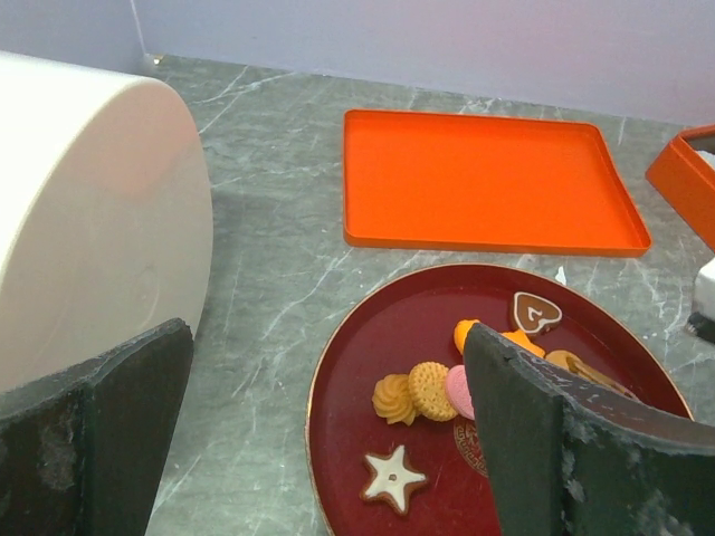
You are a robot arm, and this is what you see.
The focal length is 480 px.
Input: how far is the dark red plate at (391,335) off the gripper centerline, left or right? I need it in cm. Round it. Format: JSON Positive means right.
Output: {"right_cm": 4}
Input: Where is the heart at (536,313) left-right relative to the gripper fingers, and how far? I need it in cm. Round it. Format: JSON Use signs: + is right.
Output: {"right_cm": 18}
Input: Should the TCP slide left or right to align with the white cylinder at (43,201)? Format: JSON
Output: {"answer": "left"}
